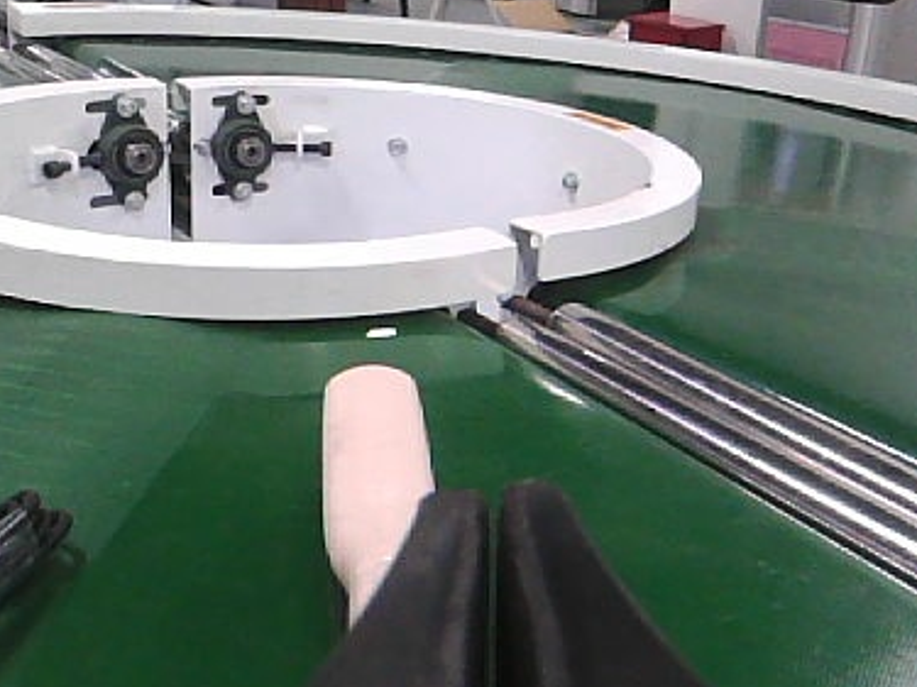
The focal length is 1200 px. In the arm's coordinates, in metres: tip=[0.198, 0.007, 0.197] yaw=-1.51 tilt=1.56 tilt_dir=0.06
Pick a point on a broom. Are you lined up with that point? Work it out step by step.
Broom: pixel (375, 455)
Going straight down, the gripper lands: below the image
Gap right in the image ≈ -0.023 m
Gap up in the image ≈ 0.269 m
Image right, in the arm's axes = (cos(yaw), sin(yaw)) = (cos(-1.51), sin(-1.51)) = (0.061, -0.998)
Image up, in the arm's axes = (-sin(yaw), cos(yaw)) = (0.998, 0.061)
Move = gap right × image right + gap up × image up = -0.023 × (0.061, -0.998) + 0.269 × (0.998, 0.061) = (0.267, 0.039) m
Goal = tip + move = (0.198, 0.007) + (0.267, 0.039) = (0.465, 0.046) m
Distance to move = √(0.267² + 0.039²) = 0.270 m
Lined up (within 0.02 m)? 0.270 ≥ 0.02, so no
